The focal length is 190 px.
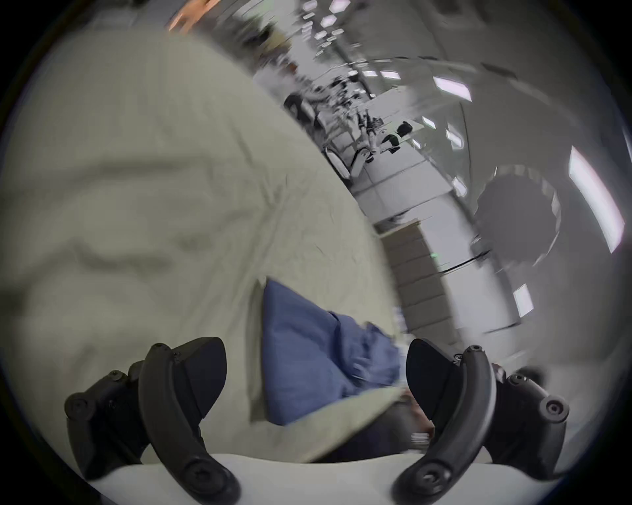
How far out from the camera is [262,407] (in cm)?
14.4

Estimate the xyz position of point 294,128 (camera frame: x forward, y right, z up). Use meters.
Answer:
(0.730, -0.102, 0.576)

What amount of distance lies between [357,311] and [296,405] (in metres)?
0.33

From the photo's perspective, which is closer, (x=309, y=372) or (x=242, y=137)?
(x=309, y=372)

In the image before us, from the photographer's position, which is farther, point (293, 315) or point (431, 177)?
point (431, 177)

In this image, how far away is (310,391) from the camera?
7.79 inches

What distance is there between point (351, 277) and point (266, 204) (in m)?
0.34

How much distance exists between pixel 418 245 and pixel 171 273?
1478mm

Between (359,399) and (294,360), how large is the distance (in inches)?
10.46

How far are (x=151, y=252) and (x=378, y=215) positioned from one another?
3324 millimetres

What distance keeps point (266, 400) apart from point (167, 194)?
0.24 metres

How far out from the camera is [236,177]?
25.8cm

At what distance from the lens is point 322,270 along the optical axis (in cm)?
38.7

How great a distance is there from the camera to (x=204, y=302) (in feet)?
0.49

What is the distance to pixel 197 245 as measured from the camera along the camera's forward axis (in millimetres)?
165

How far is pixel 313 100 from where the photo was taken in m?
2.95

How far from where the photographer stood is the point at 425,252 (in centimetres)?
123.3

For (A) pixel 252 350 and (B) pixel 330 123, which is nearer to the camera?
(A) pixel 252 350

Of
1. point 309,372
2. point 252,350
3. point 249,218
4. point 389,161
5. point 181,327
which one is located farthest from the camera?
point 389,161

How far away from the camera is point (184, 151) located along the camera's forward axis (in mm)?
182

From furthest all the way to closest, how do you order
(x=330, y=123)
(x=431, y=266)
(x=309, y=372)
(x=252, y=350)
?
1. (x=330, y=123)
2. (x=431, y=266)
3. (x=309, y=372)
4. (x=252, y=350)

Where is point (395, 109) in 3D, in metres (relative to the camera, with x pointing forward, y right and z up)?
(4.446, 2.511, 4.601)

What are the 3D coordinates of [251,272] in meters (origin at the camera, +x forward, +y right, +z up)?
(0.218, -0.078, -0.023)
